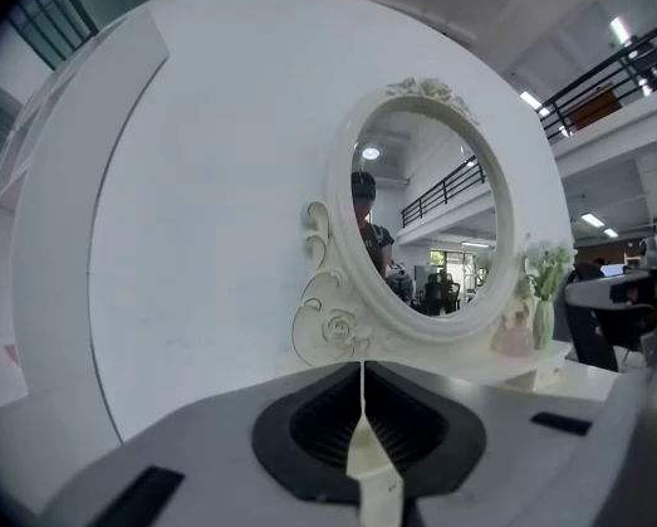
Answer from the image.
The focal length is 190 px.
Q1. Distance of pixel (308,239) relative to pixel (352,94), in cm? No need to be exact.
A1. 41 centimetres

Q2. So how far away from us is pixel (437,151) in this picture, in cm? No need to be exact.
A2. 43 centimetres

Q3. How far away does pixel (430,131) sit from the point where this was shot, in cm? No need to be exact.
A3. 43 centimetres

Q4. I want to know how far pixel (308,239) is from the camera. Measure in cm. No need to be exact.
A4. 34 centimetres

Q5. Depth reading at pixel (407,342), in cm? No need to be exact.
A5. 34 centimetres

